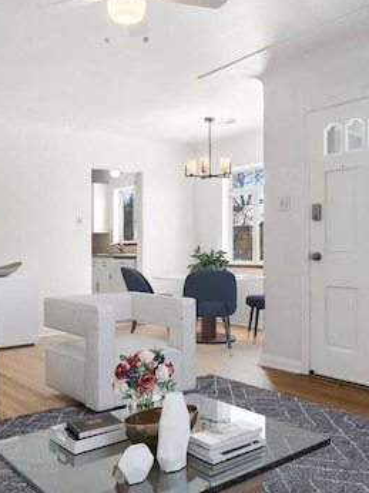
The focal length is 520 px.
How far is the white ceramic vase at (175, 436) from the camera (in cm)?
169.3
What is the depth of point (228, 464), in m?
1.738
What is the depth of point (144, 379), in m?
1.902
